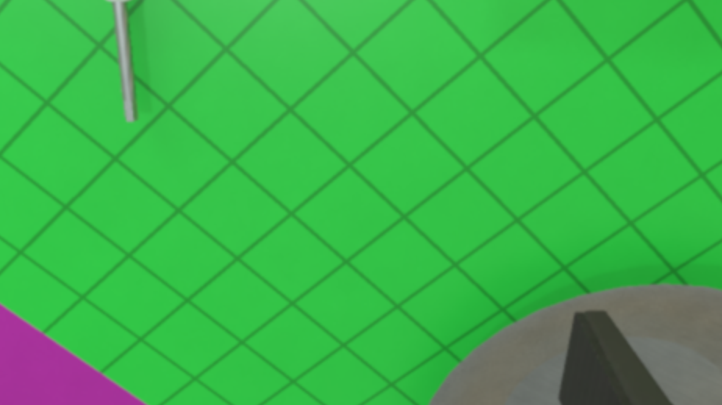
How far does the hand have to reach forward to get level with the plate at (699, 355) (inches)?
Around 8.0 in to go.
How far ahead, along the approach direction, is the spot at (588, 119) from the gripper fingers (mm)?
About 207 mm, forward only.
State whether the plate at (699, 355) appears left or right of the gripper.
Confirmed: right.
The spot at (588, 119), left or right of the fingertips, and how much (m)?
0.131 m to the right, roughly.
